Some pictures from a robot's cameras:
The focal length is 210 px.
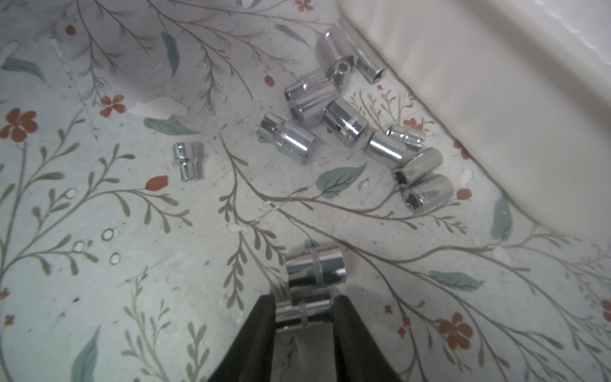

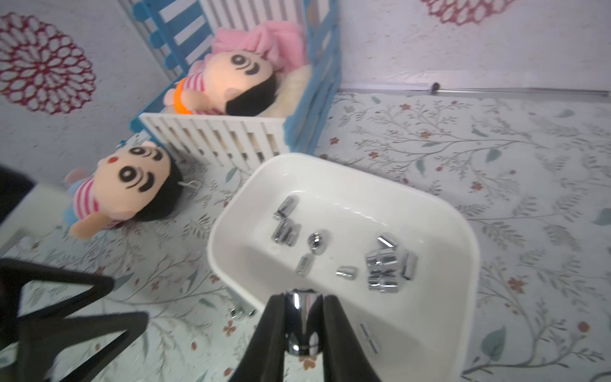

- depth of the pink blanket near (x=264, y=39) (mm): 358
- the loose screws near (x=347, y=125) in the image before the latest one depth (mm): 117
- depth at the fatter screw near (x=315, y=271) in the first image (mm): 93
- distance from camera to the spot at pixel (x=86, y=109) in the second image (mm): 516
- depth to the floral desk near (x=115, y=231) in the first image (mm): 105
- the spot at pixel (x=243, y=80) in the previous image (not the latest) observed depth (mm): 137
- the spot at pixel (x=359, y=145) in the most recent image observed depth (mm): 365
